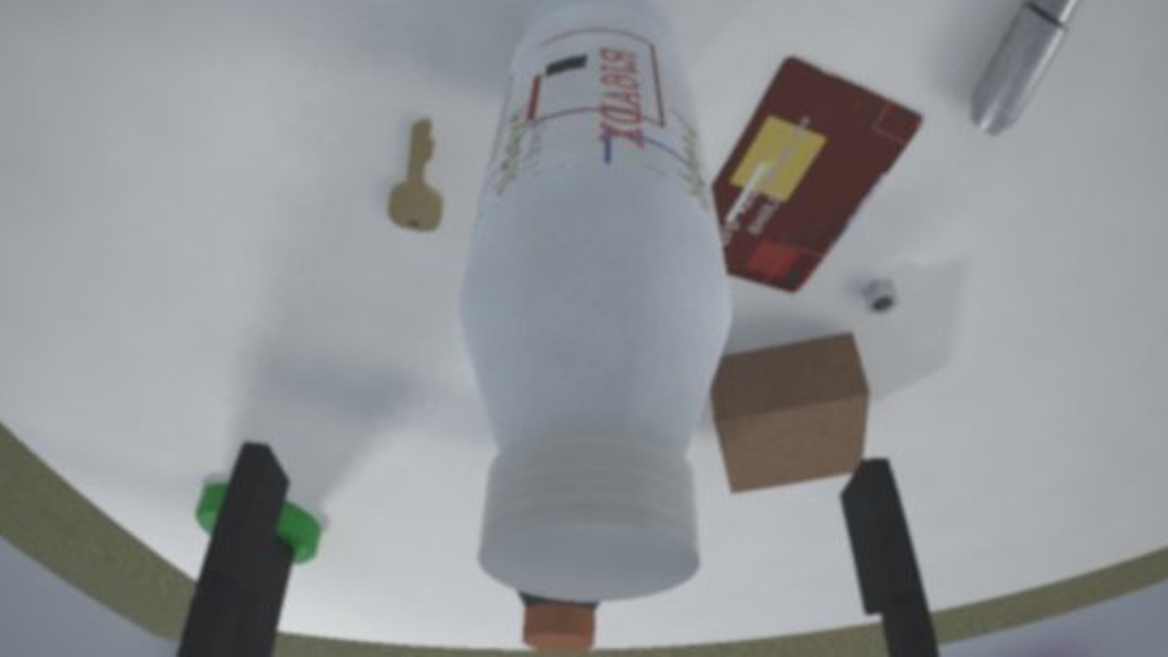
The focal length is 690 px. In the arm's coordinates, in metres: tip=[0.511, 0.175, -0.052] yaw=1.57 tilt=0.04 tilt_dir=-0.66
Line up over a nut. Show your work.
Nut: pixel (880, 298)
Going straight down, the gripper lands at: (573, 312)
Error right in the picture ≈ 0.119 m
Error up in the picture ≈ -0.080 m (as if seen from straight overhead; perspective puts the point's pixel above the landing spot)
Picture right, in the arm's axes = (cos(yaw), sin(yaw)) = (cos(1.57), sin(1.57)) = (0.001, 1.000)
Picture up, in the arm's axes = (-sin(yaw), cos(yaw)) = (-1.000, 0.001)
Move = error right × picture right + error up × picture up = 0.119 × (0.001, 1.000) + (-0.080) × (-1.000, 0.001) = (0.080, 0.119) m
Target = tip + move = (0.511, 0.175) + (0.080, 0.119) = (0.591, 0.294) m
Distance to move = √(0.080² + 0.119²) = 0.143 m
Lined up already (within 0.02 m)? 0.143 ≥ 0.02, so no
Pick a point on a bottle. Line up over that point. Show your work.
Bottle: pixel (594, 304)
Going straight down, the gripper lands at: (573, 312)
Error right in the picture ≈ 0.003 m
Error up in the picture ≈ 0.031 m
Picture right, in the arm's axes = (cos(yaw), sin(yaw)) = (cos(1.57), sin(1.57)) = (0.001, 1.000)
Picture up, in the arm's axes = (-sin(yaw), cos(yaw)) = (-1.000, 0.001)
Move = error right × picture right + error up × picture up = 0.003 × (0.001, 1.000) + 0.031 × (-1.000, 0.001) = (-0.031, 0.003) m
Target = tip + move = (0.511, 0.175) + (-0.031, 0.003) = (0.480, 0.178) m
Distance to move = √((-0.031)² + 0.003²) = 0.031 m
Lined up already (within 0.02 m)? 0.031 ≥ 0.02, so no
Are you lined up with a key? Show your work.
Key: pixel (414, 187)
Going straight down, the gripper lands at: (573, 312)
Error right in the picture ≈ -0.055 m
Error up in the picture ≈ -0.034 m (as if seen from straight overhead; perspective puts the point's pixel above the landing spot)
Picture right, in the arm's axes = (cos(yaw), sin(yaw)) = (cos(1.57), sin(1.57)) = (0.001, 1.000)
Picture up, in the arm's axes = (-sin(yaw), cos(yaw)) = (-1.000, 0.001)
Move = error right × picture right + error up × picture up = -0.055 × (0.001, 1.000) + (-0.034) × (-1.000, 0.001) = (0.034, -0.055) m
Target = tip + move = (0.511, 0.175) + (0.034, -0.055) = (0.545, 0.120) m
Distance to move = √(0.034² + (-0.055)²) = 0.065 m
Lined up (within 0.02 m)? 0.065 ≥ 0.02, so no
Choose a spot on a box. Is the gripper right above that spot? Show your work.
Box: pixel (792, 413)
Going straight down, the gripper lands at: (573, 312)
Error right in the picture ≈ 0.084 m
Error up in the picture ≈ -0.113 m
Picture right, in the arm's axes = (cos(yaw), sin(yaw)) = (cos(1.57), sin(1.57)) = (0.001, 1.000)
Picture up, in the arm's axes = (-sin(yaw), cos(yaw)) = (-1.000, 0.001)
Move = error right × picture right + error up × picture up = 0.084 × (0.001, 1.000) + (-0.113) × (-1.000, 0.001) = (0.113, 0.084) m
Target = tip + move = (0.511, 0.175) + (0.113, 0.084) = (0.624, 0.259) m
Distance to move = √(0.113² + 0.084²) = 0.141 m
Lined up (within 0.02 m)? 0.141 ≥ 0.02, so no
